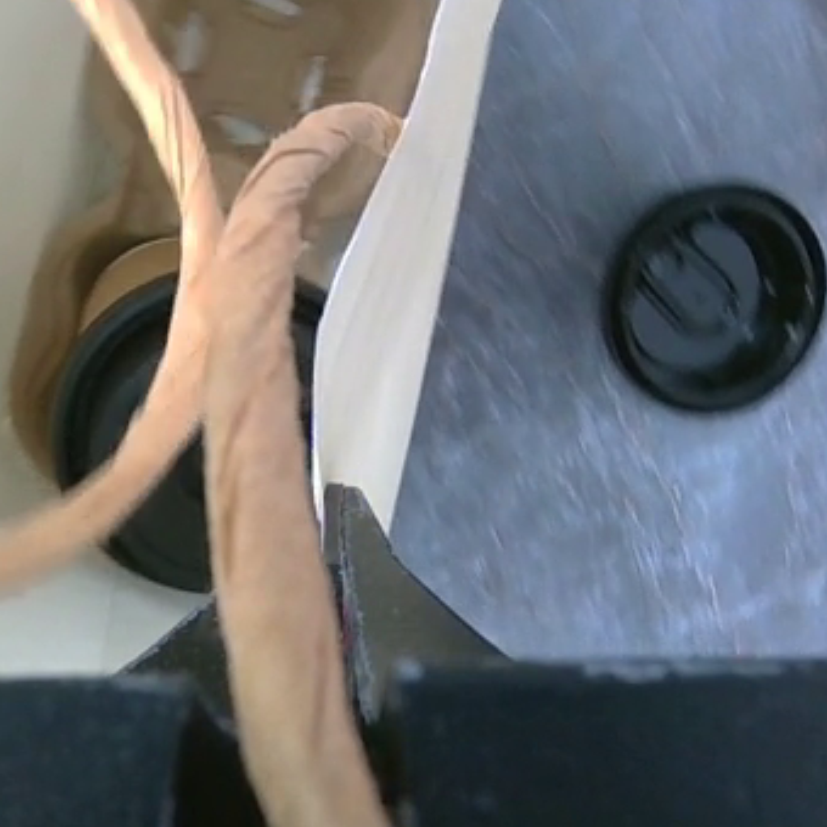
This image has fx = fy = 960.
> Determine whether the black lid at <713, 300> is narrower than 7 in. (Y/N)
Y
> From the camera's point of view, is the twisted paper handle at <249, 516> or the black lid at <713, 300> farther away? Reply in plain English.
Out of the black lid at <713, 300> and the twisted paper handle at <249, 516>, the one further from the camera is the black lid.
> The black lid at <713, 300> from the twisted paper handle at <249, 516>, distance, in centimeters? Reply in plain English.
The twisted paper handle at <249, 516> lies at a distance from the black lid at <713, 300> of about 34.3 cm.
